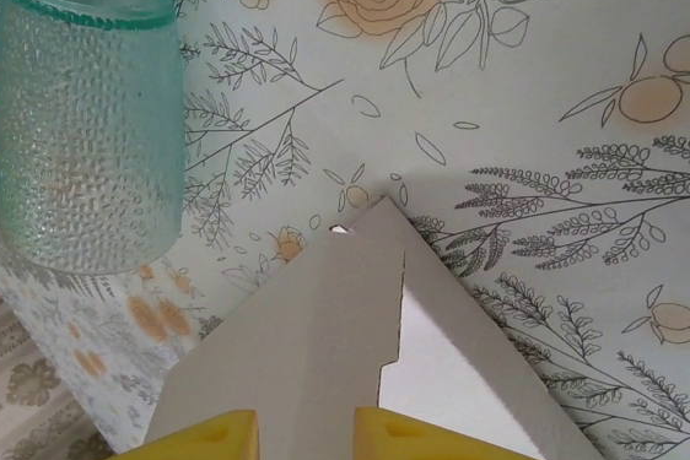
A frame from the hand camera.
Input: If a grasp were aimed at the exact centre of this view, on which side of the teal textured cup at x=89, y=136 would the gripper close, left or right?
Output: right
Input: If the wrist turned the camera away from the teal textured cup at x=89, y=136, would it be turning left or right?
Output: right
